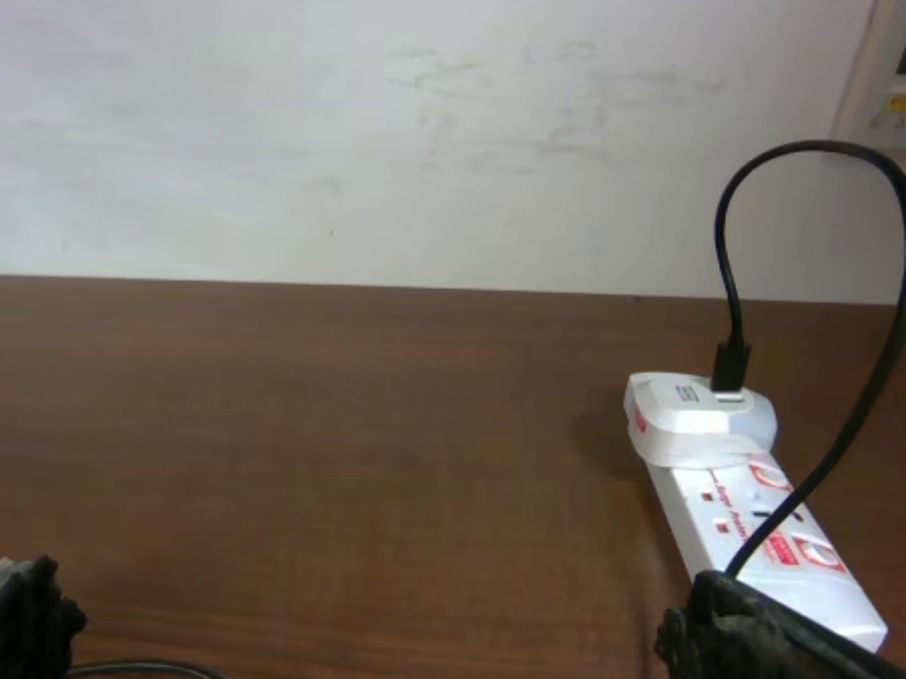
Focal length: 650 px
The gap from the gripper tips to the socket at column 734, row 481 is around thirty-one centimetres.
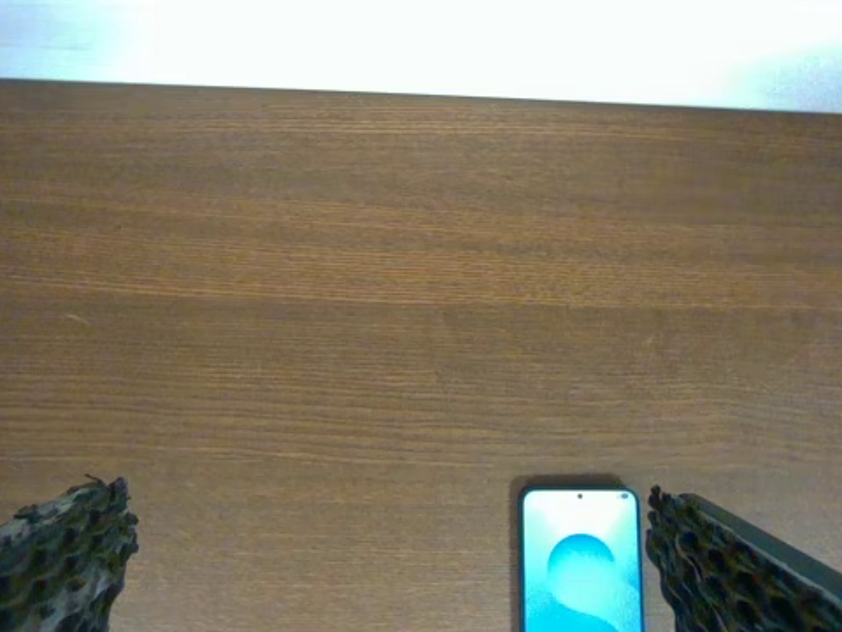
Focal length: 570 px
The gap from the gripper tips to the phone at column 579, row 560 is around thirty centimetres.
